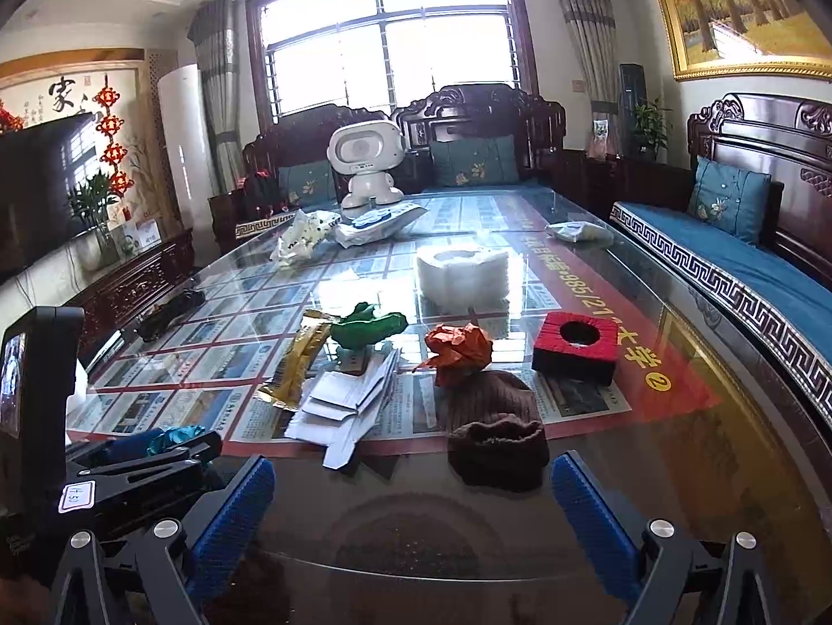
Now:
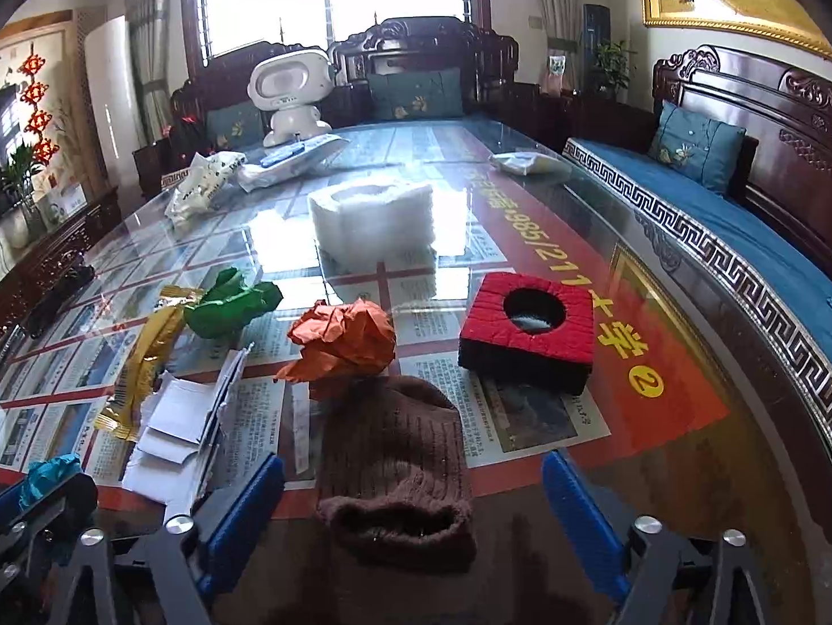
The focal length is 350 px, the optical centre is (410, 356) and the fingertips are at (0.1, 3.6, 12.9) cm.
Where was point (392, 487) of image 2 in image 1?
[499, 420]
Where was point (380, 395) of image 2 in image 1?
[485, 378]
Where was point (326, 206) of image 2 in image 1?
[434, 264]
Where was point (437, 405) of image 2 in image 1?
[520, 388]
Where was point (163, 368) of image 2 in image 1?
[310, 366]
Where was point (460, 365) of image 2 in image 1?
[532, 368]
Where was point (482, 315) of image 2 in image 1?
[546, 336]
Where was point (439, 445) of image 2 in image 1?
[524, 406]
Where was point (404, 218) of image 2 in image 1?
[489, 276]
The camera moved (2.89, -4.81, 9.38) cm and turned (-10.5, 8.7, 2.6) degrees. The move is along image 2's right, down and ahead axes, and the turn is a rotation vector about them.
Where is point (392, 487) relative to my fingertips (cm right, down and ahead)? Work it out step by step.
Match in image 1: (499, 420)
Lens distortion: small
With the camera's turn undone = (499, 420) rotated by (10.5, -8.7, -2.6) degrees = (444, 352)
Disparity in y = 352 − 487 = -135 px
Pixels from centre = 352 − 356 = -4 px
Depth = (focal length × move down − pixels from centre × move ahead) ÷ disparity = (350 × (-4.81) − (-4) × 9.38) ÷ (-135) = (-1683.5 − (-37.52)) ÷ (-135) = -1645.98 ÷ (-135) = 12.2 cm
Right of the camera ≈ -0.7 cm
Down from the camera ≈ 4.8 cm
Offset = (right, down, depth) − fingertips = (-0.7, 4.8, 12.2) − (0.1, 3.6, 12.9) = (-0.8, 1.2, -0.7) cm
Between the fingers? yes
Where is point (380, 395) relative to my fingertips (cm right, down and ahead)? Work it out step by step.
Match in image 1: (485, 378)
Lens distortion: small
With the camera's turn undone = (485, 378) rotated by (10.5, -8.7, -2.6) degrees = (430, 312)
Disparity in y = 312 − 395 = -83 px
Pixels from centre = 312 − 356 = -44 px
Depth = (focal length × move down − pixels from centre × move ahead) ÷ disparity = (350 × (-4.81) − (-44) × 9.38) ÷ (-83) = (-1683.5 − (-412.72)) ÷ (-83) = -1270.78 ÷ (-83) = 15.3 cm
Right of the camera = (x − centre x) × depth ÷ focal length = (380 − 410) × 15.3 ÷ 350 = -1.3 cm
Down from the camera = (y − centre y) × depth ÷ focal length = (395 − 356) × 15.3 ÷ 350 = 1.7 cm
Offset = (right, down, depth) − fingertips = (-1.3, 1.7, 15.3) − (0.1, 3.6, 12.9) = (-1.4, -1.9, 2.4) cm
Between the fingers? no
